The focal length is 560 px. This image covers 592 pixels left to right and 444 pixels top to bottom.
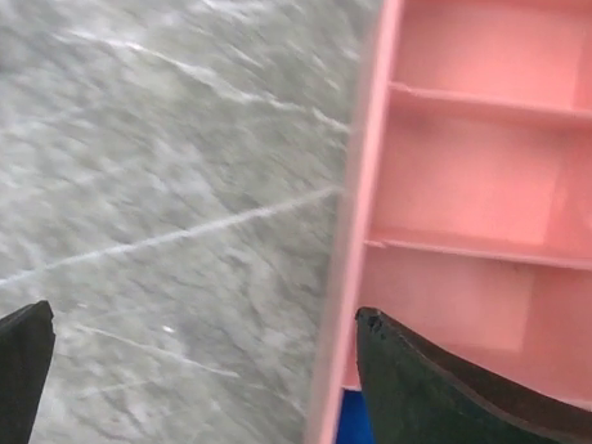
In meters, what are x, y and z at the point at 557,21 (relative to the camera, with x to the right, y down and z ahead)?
(0.127, -0.098, 0.298)

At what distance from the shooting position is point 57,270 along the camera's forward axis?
0.932ft

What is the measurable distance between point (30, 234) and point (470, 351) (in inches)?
9.56

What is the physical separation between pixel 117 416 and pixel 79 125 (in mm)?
160

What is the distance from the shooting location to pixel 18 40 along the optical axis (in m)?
0.27

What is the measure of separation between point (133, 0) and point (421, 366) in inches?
9.49

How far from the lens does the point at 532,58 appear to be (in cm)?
29.9

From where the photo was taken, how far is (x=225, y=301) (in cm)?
29.6

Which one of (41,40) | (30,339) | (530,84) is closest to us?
(30,339)

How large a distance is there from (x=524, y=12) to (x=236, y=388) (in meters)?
0.24

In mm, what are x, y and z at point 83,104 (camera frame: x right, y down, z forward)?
(-109, -60, 276)

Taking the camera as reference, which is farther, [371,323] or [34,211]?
[34,211]

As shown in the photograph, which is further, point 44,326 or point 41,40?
point 41,40

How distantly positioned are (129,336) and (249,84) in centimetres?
14.8

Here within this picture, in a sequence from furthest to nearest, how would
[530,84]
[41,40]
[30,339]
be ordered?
[530,84] > [41,40] > [30,339]

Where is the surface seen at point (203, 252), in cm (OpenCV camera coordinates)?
(-4.9, 1.7, 29.2)

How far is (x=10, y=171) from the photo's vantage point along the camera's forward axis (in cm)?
27.5

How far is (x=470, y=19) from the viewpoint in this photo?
294mm

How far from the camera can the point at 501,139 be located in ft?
0.99

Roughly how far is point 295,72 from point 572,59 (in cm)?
13.8

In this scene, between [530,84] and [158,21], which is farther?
[530,84]

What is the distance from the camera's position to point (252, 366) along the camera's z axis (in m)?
0.30

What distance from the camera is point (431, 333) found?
310mm
